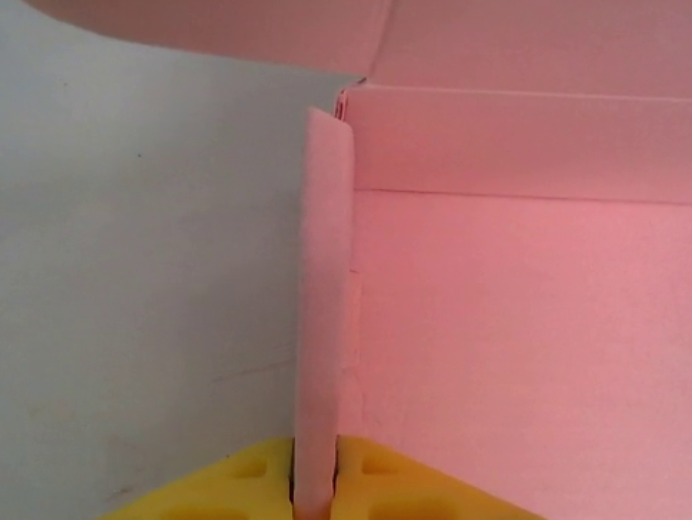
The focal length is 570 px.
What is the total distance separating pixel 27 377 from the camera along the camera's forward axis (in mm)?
101

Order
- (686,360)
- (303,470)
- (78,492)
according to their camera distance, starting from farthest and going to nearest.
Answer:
1. (686,360)
2. (78,492)
3. (303,470)

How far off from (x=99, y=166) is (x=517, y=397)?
9.5 cm

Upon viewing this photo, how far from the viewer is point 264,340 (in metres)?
0.109

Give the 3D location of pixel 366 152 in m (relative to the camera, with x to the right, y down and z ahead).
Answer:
(0.003, -0.019, 0.102)

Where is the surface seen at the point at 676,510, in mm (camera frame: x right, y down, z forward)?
(68, 51, 120)

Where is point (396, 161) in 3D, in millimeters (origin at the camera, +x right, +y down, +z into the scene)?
(9, -18, 105)

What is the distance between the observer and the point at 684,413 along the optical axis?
0.122 meters

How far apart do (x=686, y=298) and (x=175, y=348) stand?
0.107 meters

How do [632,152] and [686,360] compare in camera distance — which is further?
[686,360]

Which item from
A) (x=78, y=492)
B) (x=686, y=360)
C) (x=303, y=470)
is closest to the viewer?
(x=303, y=470)

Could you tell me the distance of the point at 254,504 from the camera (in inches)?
2.75

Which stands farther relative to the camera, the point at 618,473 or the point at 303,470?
the point at 618,473

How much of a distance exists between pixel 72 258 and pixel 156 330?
0.070 ft

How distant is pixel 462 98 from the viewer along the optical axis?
0.085 m

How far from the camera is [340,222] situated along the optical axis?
0.252 feet

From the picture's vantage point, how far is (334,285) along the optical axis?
7.4 cm

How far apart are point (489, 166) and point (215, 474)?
0.235ft

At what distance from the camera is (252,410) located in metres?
0.108

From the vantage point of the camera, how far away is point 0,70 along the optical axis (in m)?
0.105

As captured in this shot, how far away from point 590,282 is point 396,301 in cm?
4.2

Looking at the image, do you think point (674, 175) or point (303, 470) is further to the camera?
point (674, 175)
